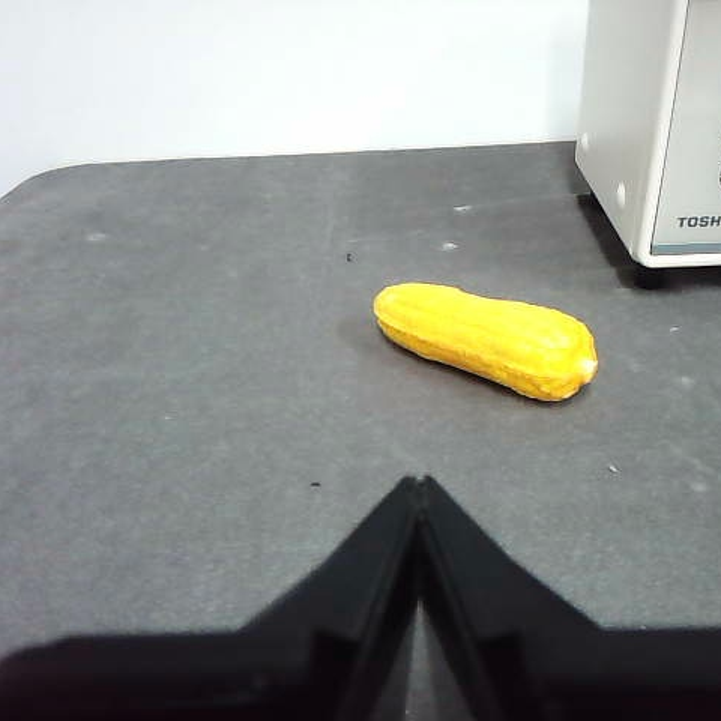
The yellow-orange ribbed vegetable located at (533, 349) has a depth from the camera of thirty-three centimetres.
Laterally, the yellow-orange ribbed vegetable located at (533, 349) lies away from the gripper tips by six centimetres to the right.
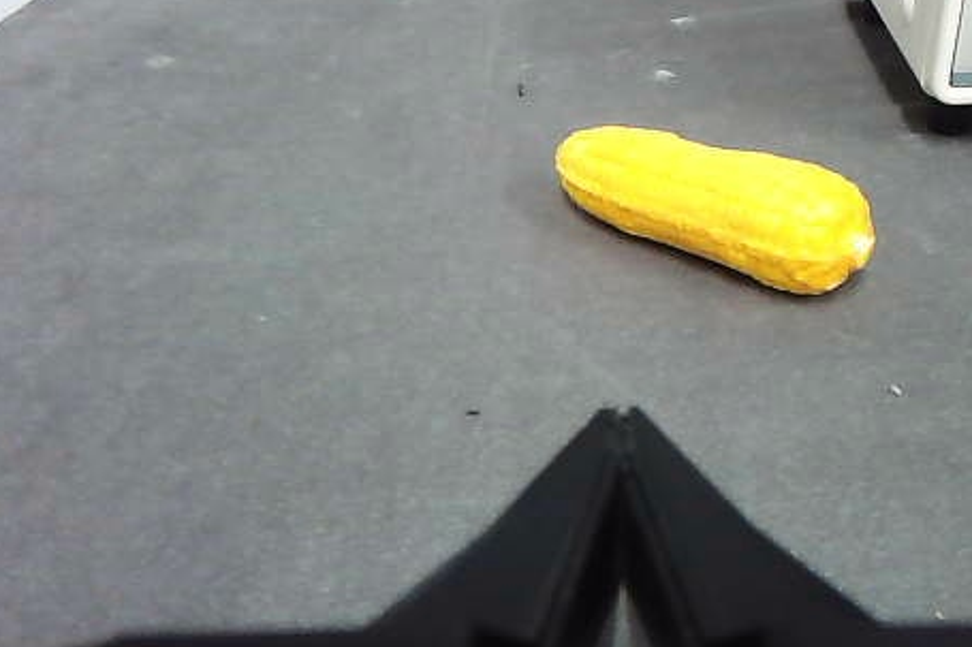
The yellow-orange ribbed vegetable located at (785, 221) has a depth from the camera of thirty-three centimetres.
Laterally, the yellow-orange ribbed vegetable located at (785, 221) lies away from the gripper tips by six centimetres to the right.
